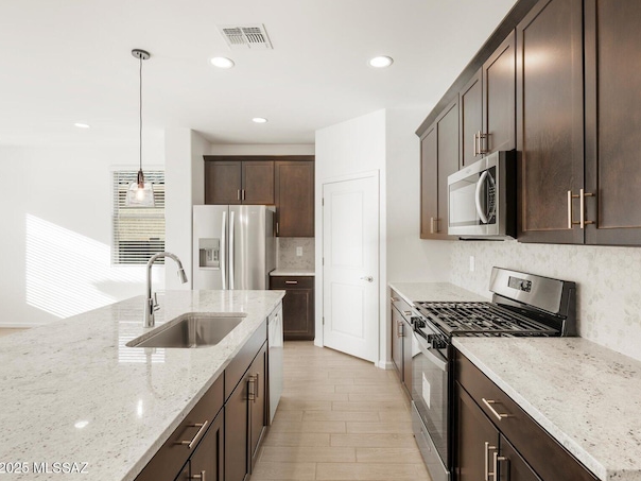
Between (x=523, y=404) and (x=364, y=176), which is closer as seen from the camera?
(x=523, y=404)

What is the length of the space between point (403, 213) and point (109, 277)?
4487mm

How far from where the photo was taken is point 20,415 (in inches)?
36.5

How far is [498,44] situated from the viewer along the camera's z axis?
185cm

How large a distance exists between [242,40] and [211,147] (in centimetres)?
301

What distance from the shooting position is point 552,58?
1378mm

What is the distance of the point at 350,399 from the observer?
302 cm

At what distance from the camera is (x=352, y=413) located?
9.16 feet

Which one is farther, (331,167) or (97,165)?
(97,165)

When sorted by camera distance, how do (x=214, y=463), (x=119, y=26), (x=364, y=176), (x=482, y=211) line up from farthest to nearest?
1. (x=364, y=176)
2. (x=119, y=26)
3. (x=482, y=211)
4. (x=214, y=463)

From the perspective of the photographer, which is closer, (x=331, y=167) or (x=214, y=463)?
(x=214, y=463)

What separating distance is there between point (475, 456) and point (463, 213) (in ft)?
4.36

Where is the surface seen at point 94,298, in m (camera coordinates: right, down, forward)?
(-3.40, 0.88, 5.55)

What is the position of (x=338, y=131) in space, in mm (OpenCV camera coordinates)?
(207, -1280, 4243)

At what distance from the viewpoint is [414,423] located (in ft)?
7.87

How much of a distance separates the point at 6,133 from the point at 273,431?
5.07m

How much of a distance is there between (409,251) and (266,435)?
2.12 meters

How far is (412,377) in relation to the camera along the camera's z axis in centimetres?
251

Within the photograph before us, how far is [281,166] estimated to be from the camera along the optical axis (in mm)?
4923

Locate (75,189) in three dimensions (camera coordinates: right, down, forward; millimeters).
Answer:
(-3646, -763, 5473)

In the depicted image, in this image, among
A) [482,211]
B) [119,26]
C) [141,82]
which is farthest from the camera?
[141,82]

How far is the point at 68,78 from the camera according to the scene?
3029 mm

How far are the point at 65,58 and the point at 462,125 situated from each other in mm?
2890
